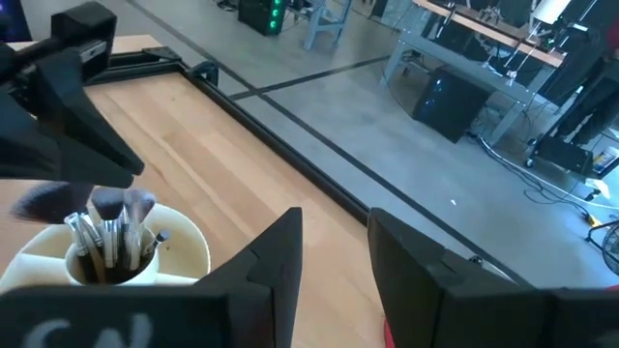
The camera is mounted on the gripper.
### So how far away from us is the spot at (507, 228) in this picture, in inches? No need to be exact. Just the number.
82

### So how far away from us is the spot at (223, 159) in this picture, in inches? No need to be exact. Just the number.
22

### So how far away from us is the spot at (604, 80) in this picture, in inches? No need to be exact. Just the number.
99

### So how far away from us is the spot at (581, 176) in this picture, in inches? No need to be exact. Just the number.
104

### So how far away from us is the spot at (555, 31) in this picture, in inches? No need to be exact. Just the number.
100

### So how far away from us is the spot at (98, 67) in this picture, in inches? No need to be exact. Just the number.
9

